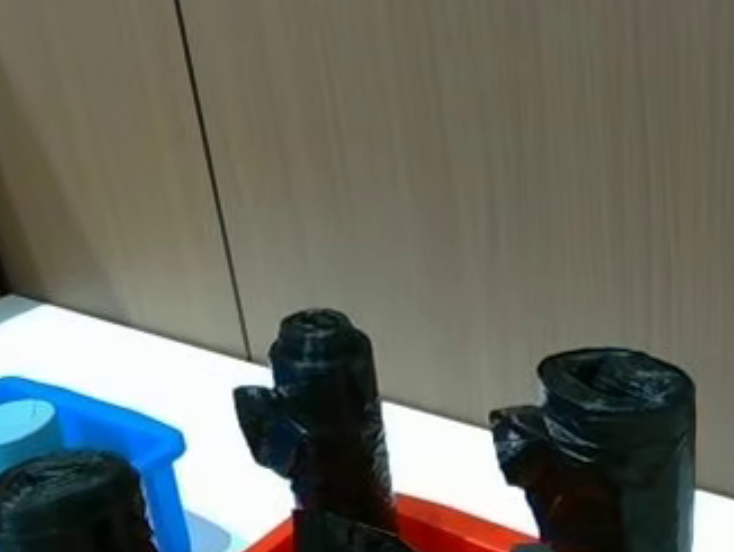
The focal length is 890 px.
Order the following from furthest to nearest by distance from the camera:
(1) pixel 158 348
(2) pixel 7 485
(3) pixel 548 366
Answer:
(1) pixel 158 348 → (3) pixel 548 366 → (2) pixel 7 485

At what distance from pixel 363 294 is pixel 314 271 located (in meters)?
0.045

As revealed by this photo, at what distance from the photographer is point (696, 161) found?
16.60 inches

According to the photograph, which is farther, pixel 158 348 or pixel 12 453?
pixel 158 348

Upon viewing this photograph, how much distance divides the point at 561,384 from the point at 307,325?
10.6 centimetres

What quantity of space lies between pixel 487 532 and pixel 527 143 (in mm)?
216

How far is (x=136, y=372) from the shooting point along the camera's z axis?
71.6 centimetres

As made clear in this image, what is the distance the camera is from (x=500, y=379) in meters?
0.545

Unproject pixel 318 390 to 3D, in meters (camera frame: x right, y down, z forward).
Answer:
(-0.018, 0.041, 0.317)

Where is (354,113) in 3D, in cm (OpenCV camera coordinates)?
(-0.8, -9.9, 54.6)

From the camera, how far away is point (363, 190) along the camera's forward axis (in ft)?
1.852

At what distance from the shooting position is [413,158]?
53.0cm

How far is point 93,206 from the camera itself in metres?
0.779

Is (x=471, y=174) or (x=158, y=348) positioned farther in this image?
(x=158, y=348)

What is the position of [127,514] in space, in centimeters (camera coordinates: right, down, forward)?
(-6.6, 6.6, 23.8)

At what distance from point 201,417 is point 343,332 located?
0.335m

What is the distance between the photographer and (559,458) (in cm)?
25.1

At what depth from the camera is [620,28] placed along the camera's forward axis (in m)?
0.423

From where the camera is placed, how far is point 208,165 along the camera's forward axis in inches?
25.81

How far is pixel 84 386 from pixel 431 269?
0.320 meters

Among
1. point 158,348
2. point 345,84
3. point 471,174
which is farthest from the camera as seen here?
point 158,348

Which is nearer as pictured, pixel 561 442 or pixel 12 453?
pixel 561 442

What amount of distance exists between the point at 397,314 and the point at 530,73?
0.188 metres
